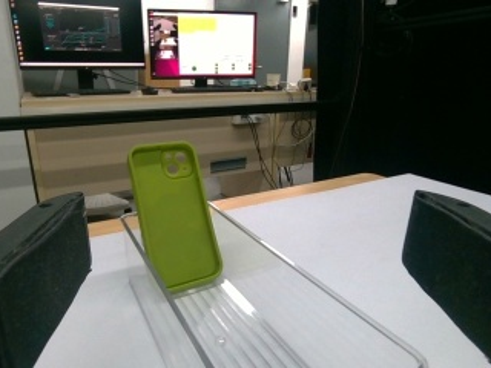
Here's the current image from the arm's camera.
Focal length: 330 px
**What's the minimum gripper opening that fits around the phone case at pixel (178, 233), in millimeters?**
Measured across, the phone case at pixel (178, 233) comes to 75 millimeters.

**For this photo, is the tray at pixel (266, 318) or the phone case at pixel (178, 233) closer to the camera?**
Of the tray at pixel (266, 318) and the phone case at pixel (178, 233), the lower depth value goes to the tray.

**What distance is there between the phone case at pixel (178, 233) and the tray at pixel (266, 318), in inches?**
Measured in 3D, the distance from the phone case at pixel (178, 233) to the tray at pixel (266, 318) is 4.7 inches.

